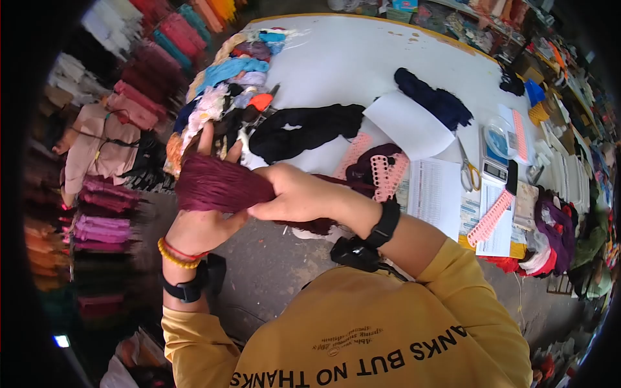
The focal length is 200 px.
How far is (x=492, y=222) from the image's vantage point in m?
0.57

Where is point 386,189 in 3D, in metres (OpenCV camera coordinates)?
(0.191, -0.032, 0.621)

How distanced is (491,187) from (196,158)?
90.1 cm

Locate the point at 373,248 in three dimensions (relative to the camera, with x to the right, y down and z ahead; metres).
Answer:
(0.060, 0.064, 0.248)

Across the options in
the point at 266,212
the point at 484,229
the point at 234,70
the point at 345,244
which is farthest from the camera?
the point at 234,70

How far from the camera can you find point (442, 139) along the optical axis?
1.966 feet

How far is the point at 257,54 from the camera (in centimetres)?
71.0

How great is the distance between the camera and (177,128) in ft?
2.19

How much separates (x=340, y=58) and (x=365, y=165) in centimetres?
54.3

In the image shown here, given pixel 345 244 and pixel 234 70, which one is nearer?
pixel 345 244

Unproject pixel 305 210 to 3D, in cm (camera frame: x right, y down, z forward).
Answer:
(-2.2, 1.2, 21.2)

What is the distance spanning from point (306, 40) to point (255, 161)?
0.71 metres

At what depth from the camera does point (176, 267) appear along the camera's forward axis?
17.3 cm

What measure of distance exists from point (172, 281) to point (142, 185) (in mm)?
885

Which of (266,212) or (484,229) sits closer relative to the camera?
(266,212)

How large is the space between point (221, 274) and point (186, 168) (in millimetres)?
163

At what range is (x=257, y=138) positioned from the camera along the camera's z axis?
25.24 inches

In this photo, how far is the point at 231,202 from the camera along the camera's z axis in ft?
0.62

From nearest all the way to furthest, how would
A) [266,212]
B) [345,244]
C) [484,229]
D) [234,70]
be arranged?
[266,212], [345,244], [484,229], [234,70]

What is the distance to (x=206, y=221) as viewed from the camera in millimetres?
190

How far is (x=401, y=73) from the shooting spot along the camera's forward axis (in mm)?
657

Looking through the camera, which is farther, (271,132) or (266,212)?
(271,132)

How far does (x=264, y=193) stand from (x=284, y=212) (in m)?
0.03
